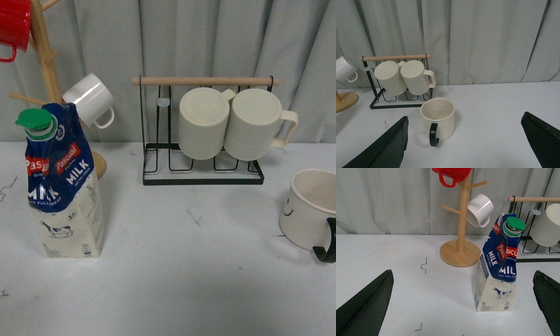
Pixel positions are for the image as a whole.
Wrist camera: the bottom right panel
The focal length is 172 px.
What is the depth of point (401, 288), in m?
0.423
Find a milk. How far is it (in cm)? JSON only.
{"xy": [497, 274], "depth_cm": 29.4}
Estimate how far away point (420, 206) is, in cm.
55.2
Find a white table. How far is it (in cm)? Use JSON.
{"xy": [371, 254], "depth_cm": 53.5}
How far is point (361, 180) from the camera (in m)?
0.493
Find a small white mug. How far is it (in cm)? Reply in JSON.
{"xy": [479, 210], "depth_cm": 46.0}
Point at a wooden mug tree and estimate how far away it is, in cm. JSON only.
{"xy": [461, 233], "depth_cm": 48.7}
